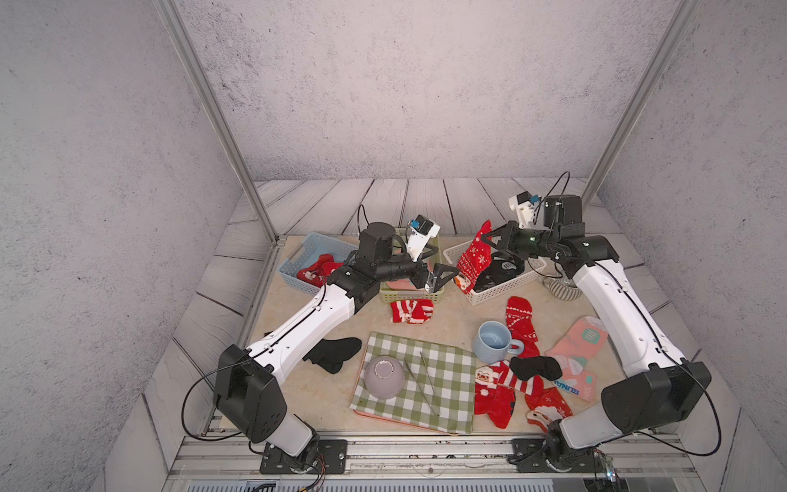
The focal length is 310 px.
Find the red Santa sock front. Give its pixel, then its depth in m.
(544, 403), 0.806 m
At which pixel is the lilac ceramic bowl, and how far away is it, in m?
(385, 375), 0.810 m
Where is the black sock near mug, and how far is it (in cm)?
(549, 367), 85.8 cm
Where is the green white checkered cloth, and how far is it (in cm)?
(438, 389), 85.0 cm
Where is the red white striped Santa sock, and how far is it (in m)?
(525, 368), 0.876 m
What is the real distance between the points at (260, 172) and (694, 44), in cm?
122.7
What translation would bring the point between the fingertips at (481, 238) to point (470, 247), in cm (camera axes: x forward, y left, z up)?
3.6, 1.8, -2.3
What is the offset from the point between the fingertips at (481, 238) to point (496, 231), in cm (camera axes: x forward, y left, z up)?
-3.9, -2.5, 1.4
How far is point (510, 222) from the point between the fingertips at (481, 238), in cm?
10.7
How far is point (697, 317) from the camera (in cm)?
71.9
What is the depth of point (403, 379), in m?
0.850
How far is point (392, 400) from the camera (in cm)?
82.8
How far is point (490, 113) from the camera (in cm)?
91.6
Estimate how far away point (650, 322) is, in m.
0.455
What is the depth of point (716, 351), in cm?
68.4
